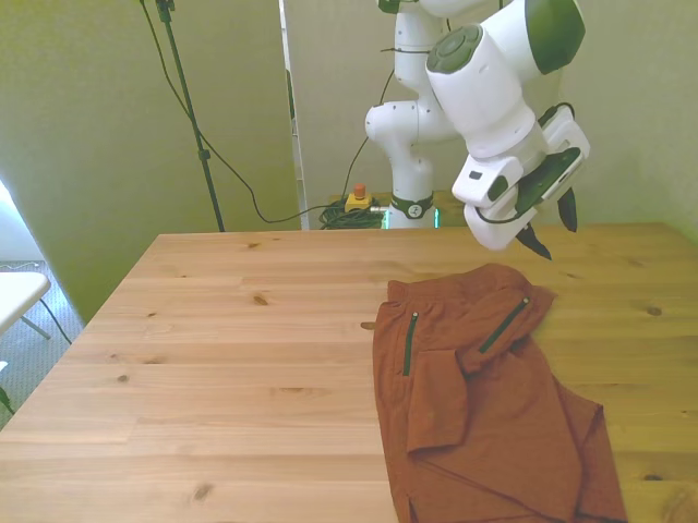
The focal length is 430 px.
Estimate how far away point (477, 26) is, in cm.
44.9
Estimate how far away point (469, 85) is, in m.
0.457
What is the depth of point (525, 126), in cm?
49.2
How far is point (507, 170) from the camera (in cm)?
51.2
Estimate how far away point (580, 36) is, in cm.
49.7
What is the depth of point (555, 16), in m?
0.475
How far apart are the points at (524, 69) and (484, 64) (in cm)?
10.1
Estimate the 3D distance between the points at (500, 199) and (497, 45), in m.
0.173
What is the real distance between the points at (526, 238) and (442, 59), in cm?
27.0
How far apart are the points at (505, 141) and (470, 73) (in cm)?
9.0
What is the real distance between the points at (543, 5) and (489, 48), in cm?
9.9
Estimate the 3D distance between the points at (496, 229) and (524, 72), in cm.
19.1
